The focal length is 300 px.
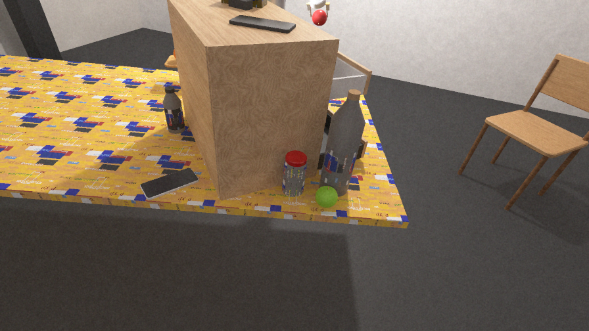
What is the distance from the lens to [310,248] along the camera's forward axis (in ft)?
5.157

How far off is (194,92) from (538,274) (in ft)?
6.204

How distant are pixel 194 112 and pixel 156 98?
0.463 m

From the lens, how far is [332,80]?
774mm

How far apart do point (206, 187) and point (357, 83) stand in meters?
0.517

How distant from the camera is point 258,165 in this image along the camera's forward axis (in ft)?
2.662

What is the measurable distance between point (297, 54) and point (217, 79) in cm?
18.5

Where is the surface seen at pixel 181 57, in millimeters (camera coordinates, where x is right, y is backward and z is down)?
(-337, -892, -323)

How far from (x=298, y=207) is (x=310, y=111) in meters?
0.265

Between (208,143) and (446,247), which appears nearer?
(208,143)

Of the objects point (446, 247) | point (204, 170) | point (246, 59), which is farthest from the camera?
point (446, 247)

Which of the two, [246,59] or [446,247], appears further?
[446,247]

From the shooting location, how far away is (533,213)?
1.940m

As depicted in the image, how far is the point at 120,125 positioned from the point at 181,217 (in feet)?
2.392

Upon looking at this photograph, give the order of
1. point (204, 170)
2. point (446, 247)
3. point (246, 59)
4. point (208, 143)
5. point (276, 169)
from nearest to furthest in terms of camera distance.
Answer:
1. point (246, 59)
2. point (208, 143)
3. point (276, 169)
4. point (204, 170)
5. point (446, 247)

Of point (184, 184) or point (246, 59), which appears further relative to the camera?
point (184, 184)

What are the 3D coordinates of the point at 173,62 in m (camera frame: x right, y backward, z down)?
(-0.530, -1.311, -0.452)

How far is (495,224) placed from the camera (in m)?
1.826

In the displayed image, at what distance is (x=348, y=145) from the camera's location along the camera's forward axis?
76.5cm

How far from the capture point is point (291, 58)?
0.664m

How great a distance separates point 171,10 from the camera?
2.840 feet

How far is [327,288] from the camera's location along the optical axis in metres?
1.402

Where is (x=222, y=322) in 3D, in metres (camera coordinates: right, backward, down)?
(-0.300, -1.244, 0.653)
